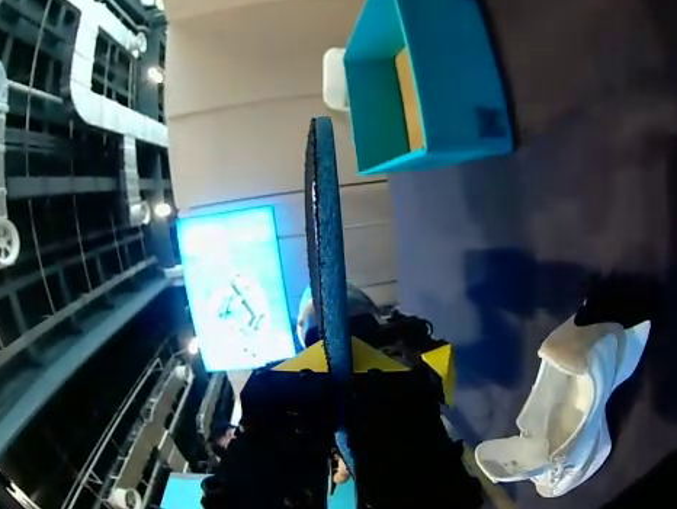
I'd like the distance from the camera to pixel 86,314.
[a] 13.2 feet
[b] 6.5 feet
[c] 4.5 feet
[d] 9.2 feet
=> [a]
Quick one: depth of pixel 294,229?
[a] 11.6 feet
[b] 21.3 feet
[c] 6.3 feet
=> [c]
What depth does the camera see pixel 439,288 at?
[a] 1.0 feet
[b] 2.2 feet
=> [b]
Estimate the camera's range to pixel 92,250.
[a] 13.9 feet
[b] 3.1 feet
[c] 6.5 feet
=> [a]
Could you tell me how far apart pixel 294,229 and pixel 92,250 really are?
[a] 4.1 feet
[b] 8.0 feet
[c] 2.1 feet
[d] 15.6 feet
=> [d]
I need to know: is pixel 469,444 over 1 foot from the camera?
[a] Yes
[b] No
=> [a]
How far does the camera sit from pixel 343,13?
[a] 3.6 feet
[b] 5.5 feet
=> [b]
